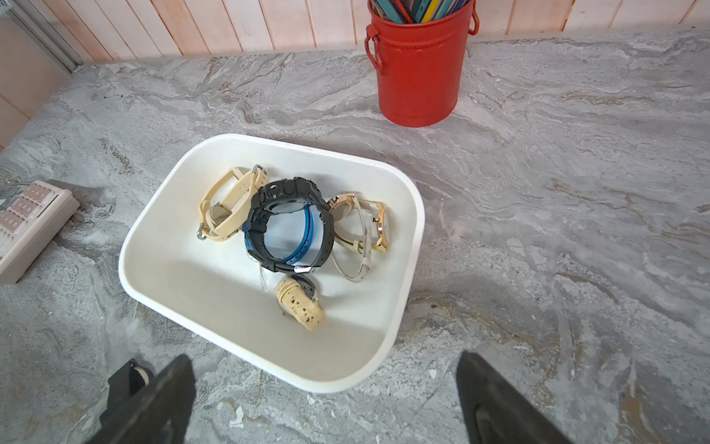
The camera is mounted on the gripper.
Along the camera's viewing axis, the storage box @ (195, 279) is 29.7 centimetres out.
Along the camera's viewing axis, the spot at (177, 85) is 48.1 centimetres out.
Along the camera's viewing axis, the spot at (45, 99) is 54.1 centimetres out.
